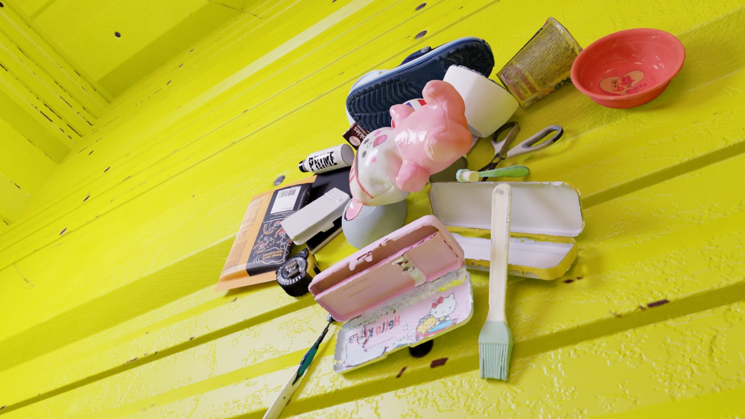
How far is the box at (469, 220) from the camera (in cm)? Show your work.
Edge pixels: (430, 209), (582, 209)
True size ≈ 17.7 cm
Apparent size = 582 − 430 = 152 px
Focal length ≈ 530 px
Distance from the camera = focal length × true size / apparent size = 530 × 17.7 / 152 = 61.7 cm
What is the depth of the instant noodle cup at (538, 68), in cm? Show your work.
Edge pixels: (572, 35), (514, 97)
True size ≈ 12.4 cm
Apparent size = √((572 − 514)² + (97 − 35)²) = 85 px
Distance from the camera = focal length × true size / apparent size = 530 × 12.4 / 85 = 77.3 cm
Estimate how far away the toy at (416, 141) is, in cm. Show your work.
Edge pixels: (345, 216), (466, 119)
True size ≈ 20.7 cm
Apparent size = √((466 − 345)² + (216 − 119)²) = 155 px
Distance from the camera = focal length × true size / apparent size = 530 × 20.7 / 155 = 70.8 cm
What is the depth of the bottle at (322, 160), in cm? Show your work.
Edge pixels: (299, 168), (354, 153)
True size ≈ 10.5 cm
Apparent size = √((354 − 299)² + (168 − 153)²) = 57 px
Distance from the camera = focal length × true size / apparent size = 530 × 10.5 / 57 = 97.6 cm
